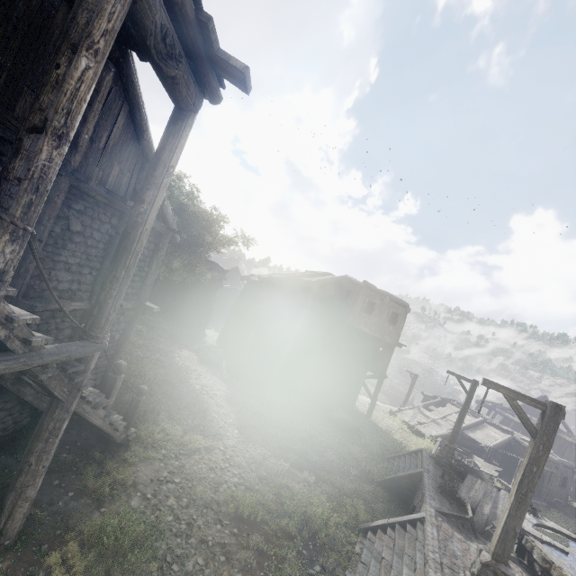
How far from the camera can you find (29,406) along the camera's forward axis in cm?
739

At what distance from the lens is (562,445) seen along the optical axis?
3017 centimetres

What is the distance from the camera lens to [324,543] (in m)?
8.36

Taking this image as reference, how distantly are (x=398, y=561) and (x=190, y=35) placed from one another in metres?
12.3

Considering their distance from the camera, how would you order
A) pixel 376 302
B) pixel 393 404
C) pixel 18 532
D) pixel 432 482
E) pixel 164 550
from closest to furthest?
pixel 18 532 → pixel 164 550 → pixel 432 482 → pixel 376 302 → pixel 393 404

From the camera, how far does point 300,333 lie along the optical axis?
930 inches

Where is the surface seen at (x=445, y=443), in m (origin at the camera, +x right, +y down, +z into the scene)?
(8.18, 8.09, 15.01)

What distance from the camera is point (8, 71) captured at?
14.4ft

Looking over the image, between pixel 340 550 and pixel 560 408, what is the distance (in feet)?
23.0

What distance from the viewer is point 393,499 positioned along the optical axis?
1273 cm

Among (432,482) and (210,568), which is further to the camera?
(432,482)

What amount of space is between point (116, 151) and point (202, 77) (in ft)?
10.6

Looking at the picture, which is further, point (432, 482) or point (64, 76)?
point (432, 482)

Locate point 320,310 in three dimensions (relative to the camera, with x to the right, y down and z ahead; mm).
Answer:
(2374, 1593, 20812)

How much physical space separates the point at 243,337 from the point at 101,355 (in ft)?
40.9

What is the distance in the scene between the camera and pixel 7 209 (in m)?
3.06

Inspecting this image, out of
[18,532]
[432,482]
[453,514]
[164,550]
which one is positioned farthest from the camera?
[432,482]

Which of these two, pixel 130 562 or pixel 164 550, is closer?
pixel 130 562

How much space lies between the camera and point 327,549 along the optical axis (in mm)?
8227

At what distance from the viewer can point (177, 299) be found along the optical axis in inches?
1238

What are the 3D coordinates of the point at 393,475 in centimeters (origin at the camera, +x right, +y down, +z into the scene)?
(493, 875, 1343)

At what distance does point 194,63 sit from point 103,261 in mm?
5569

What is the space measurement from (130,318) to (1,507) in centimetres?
606
